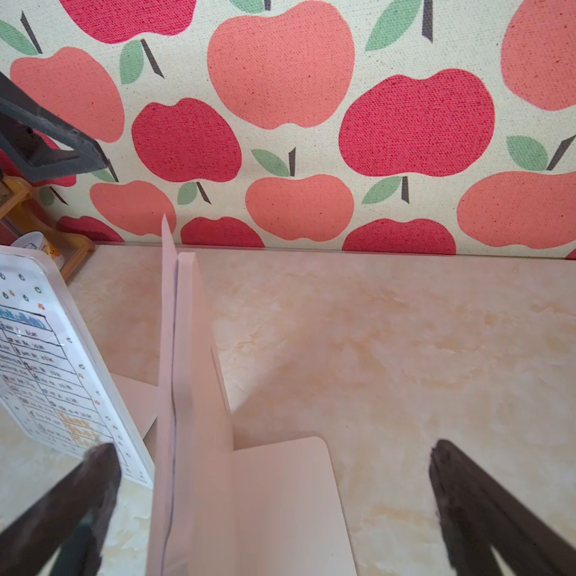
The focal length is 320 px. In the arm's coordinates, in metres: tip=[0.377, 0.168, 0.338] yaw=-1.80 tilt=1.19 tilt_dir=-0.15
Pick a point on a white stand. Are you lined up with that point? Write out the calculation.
White stand: pixel (280, 483)
Where the gripper would land, going straight down: (330, 549)
Offset right in the picture ≈ -0.051 m
Offset up in the picture ≈ 0.056 m
Picture right, in the arm's axes = (cos(yaw), sin(yaw)) = (cos(-1.80), sin(-1.80)) = (-0.227, -0.974)
Picture up, in the arm's axes = (-sin(yaw), cos(yaw)) = (0.974, -0.227)
Move = offset right × picture right + offset up × picture up = -0.051 × (-0.227, -0.974) + 0.056 × (0.974, -0.227) = (0.066, 0.037) m
Goal = tip + move = (0.377, 0.168) + (0.066, 0.037) = (0.443, 0.205) m
Distance to move = √(0.066² + 0.037²) = 0.076 m
Lined up (within 0.02 m)? 0.076 ≥ 0.02, so no
